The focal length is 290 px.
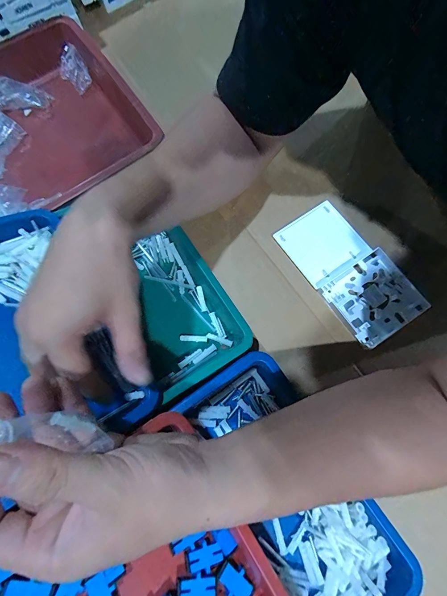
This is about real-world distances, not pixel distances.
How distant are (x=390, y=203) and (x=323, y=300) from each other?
157mm

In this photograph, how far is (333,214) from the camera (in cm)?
36.6

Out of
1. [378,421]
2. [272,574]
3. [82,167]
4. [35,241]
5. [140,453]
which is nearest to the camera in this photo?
[140,453]

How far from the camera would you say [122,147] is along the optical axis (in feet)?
1.387

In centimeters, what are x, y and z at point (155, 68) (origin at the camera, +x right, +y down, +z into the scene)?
(-10.8, -36.4, 45.9)

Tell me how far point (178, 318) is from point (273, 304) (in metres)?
0.115

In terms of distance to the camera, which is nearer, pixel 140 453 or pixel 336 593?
pixel 140 453

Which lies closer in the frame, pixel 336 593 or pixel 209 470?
pixel 209 470

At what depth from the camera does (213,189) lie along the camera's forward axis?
288mm

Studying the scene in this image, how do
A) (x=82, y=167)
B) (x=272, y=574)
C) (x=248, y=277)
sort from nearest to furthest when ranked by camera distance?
(x=272, y=574) → (x=248, y=277) → (x=82, y=167)

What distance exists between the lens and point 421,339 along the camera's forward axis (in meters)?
0.329

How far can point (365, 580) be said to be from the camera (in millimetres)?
256

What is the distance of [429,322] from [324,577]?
0.277m

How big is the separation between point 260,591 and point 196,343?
8.53 inches

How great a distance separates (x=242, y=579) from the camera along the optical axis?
0.774 feet

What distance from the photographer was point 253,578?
0.241 m

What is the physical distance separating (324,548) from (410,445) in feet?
0.455

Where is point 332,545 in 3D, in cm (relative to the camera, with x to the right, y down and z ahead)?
(9.8, 22.4, 26.3)

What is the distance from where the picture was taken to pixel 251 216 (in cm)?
37.7

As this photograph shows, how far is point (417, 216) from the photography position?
0.362 m

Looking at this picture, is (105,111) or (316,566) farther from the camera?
(105,111)

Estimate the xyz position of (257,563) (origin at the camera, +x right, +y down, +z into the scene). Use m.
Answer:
(0.029, 0.227, 0.247)
